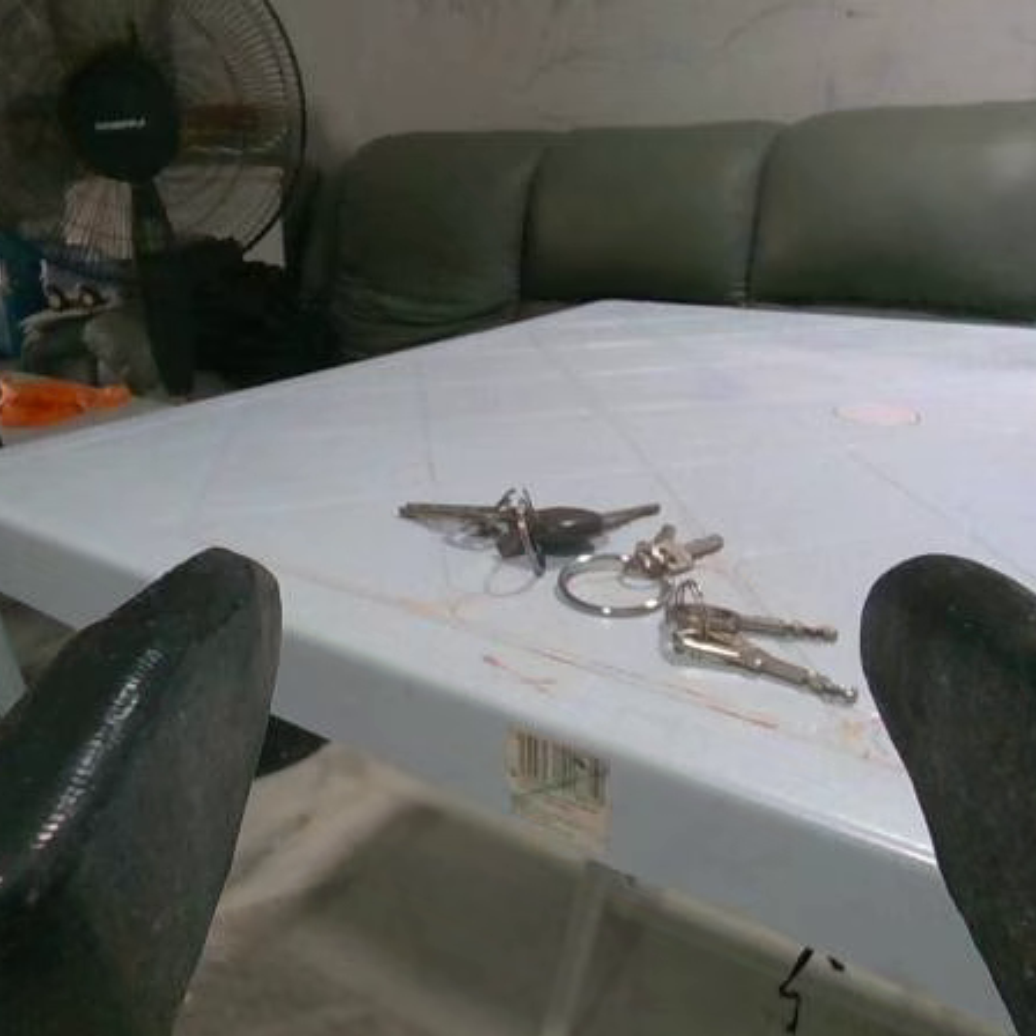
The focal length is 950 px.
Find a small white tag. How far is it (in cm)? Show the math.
Location: (560, 785)
Endpoints: (508, 772), (609, 810)
Span in the image = √((609 − 508)² + (810 − 772)²) = 108 px
Actual span ≈ 3.4 cm
Distance from the camera = focal length × actual span / span in the image = 950 × 3.4 / 108 = 29.9 cm
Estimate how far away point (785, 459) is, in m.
0.492
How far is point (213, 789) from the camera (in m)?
0.081
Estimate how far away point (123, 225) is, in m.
1.269
